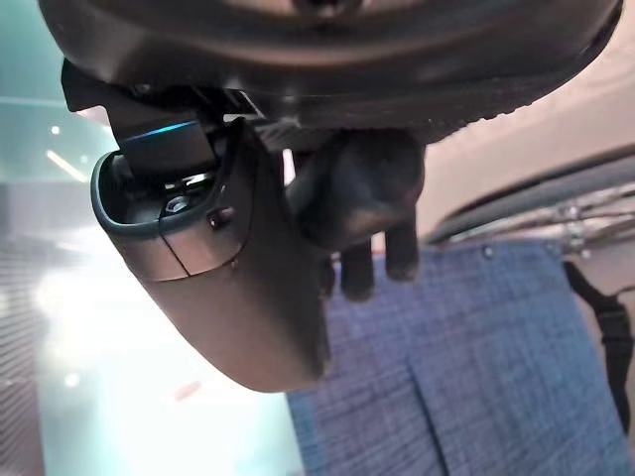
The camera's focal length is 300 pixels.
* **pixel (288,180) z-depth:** 9.7 cm
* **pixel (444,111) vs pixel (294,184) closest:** pixel (444,111)
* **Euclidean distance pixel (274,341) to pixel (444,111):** 6.4 cm
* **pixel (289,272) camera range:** 7.1 cm
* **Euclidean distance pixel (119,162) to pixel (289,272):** 4.3 cm
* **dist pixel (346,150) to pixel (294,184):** 2.2 cm
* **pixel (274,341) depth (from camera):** 7.8 cm
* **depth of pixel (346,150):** 7.3 cm
